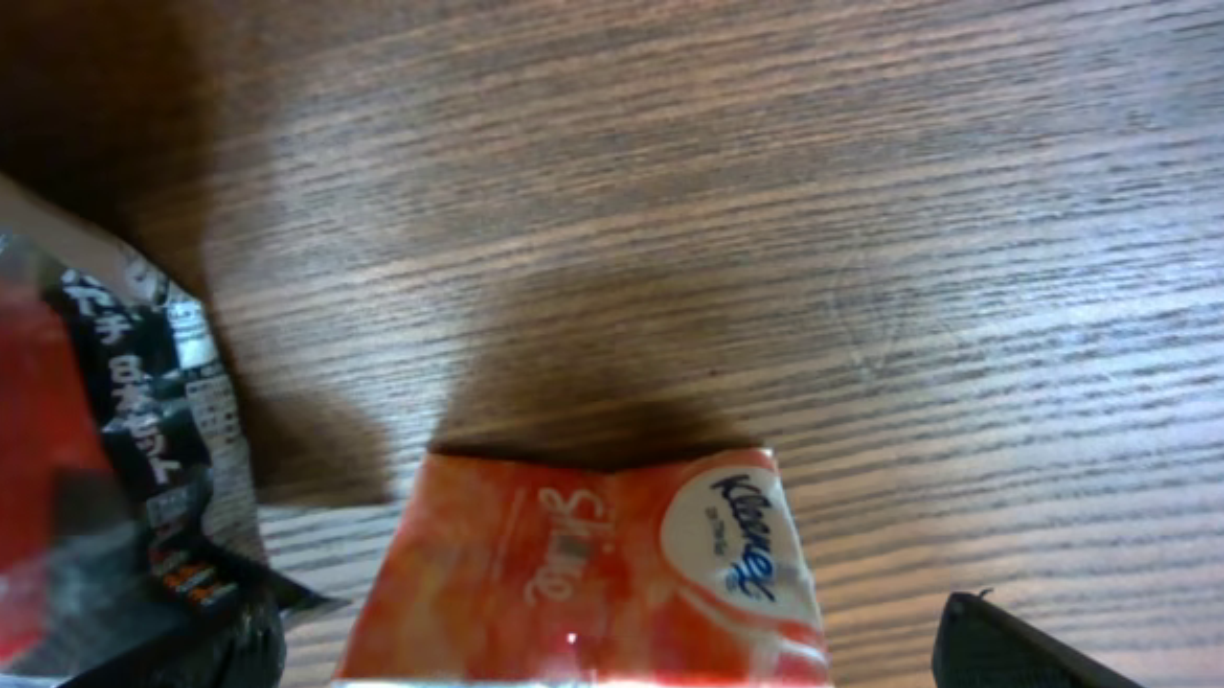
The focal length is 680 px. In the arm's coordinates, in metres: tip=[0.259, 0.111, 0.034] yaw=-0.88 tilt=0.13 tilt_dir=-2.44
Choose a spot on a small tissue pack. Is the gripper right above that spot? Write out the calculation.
Small tissue pack: pixel (584, 576)
Where the gripper would land: (609, 424)
Gap right in the image ≈ -0.004 m
Gap up in the image ≈ -0.007 m
Image right, in the arm's axes = (cos(yaw), sin(yaw)) = (cos(-0.88), sin(-0.88)) = (0.637, -0.771)
Image up, in the arm's axes = (-sin(yaw), cos(yaw)) = (0.771, 0.637)
Move = gap right × image right + gap up × image up = -0.004 × (0.637, -0.771) + (-0.007) × (0.771, 0.637) = (-0.008, -0.001) m
Goal = tip + move = (0.259, 0.111) + (-0.008, -0.001) = (0.251, 0.110) m
Distance to move = √((-0.008)² + (-0.001)²) = 0.008 m
Lined up (within 0.02 m)? 0.008 < 0.02, so yes
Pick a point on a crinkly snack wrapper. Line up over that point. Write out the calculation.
Crinkly snack wrapper: pixel (72, 461)
Where the gripper would land: (609, 424)
Gap right in the image ≈ -0.086 m
Gap up in the image ≈ 0.012 m, after correcting for the viewing angle (in raw pixels, the point is below the landing spot)
Image right, in the arm's axes = (cos(yaw), sin(yaw)) = (cos(-0.88), sin(-0.88)) = (0.637, -0.771)
Image up, in the arm's axes = (-sin(yaw), cos(yaw)) = (0.771, 0.637)
Move = gap right × image right + gap up × image up = -0.086 × (0.637, -0.771) + 0.012 × (0.771, 0.637) = (-0.046, 0.074) m
Goal = tip + move = (0.259, 0.111) + (-0.046, 0.074) = (0.213, 0.185) m
Distance to move = √((-0.046)² + 0.074²) = 0.087 m
Lined up before the move (within 0.02 m)? 0.087 ≥ 0.02, so no
